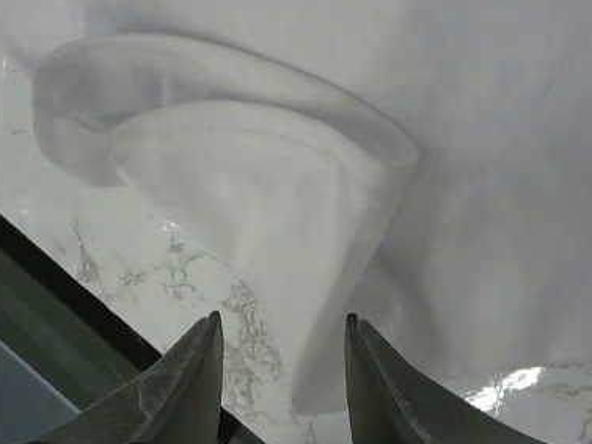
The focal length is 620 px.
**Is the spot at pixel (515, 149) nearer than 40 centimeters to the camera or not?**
yes

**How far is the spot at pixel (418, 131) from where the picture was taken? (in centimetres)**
18 centimeters

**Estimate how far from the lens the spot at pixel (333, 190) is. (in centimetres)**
21 centimeters

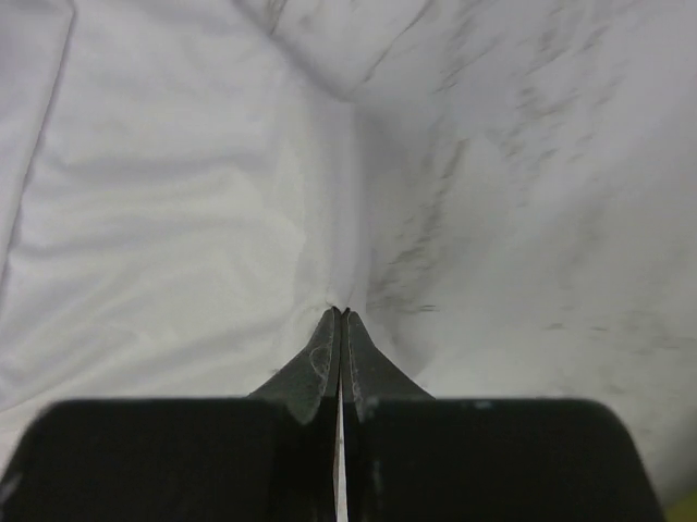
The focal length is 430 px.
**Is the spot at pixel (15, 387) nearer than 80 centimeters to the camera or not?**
yes

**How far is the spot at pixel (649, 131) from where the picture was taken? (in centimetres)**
25 centimeters

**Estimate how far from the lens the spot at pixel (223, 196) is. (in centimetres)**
29 centimeters

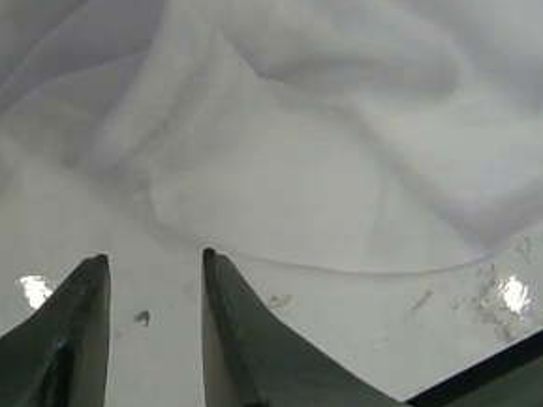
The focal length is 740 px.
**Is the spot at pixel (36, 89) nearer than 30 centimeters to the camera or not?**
yes

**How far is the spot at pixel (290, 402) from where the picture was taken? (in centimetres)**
8 centimeters

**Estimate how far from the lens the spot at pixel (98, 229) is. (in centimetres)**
20 centimeters

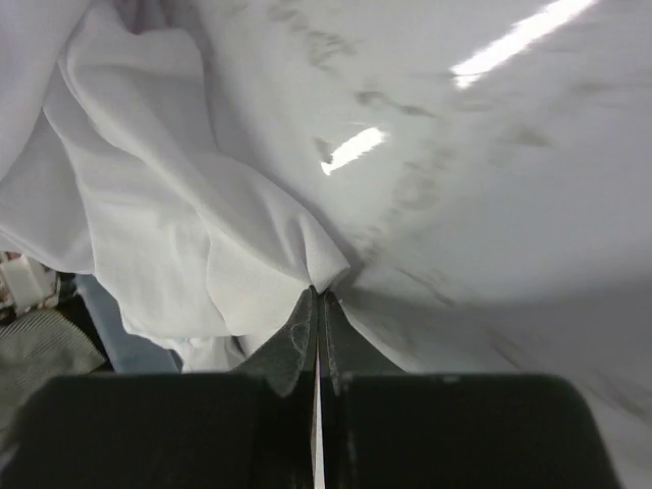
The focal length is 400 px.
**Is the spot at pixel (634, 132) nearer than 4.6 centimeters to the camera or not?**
no

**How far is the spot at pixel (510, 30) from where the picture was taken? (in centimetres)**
8 centimeters

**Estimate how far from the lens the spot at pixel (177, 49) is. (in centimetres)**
16 centimeters

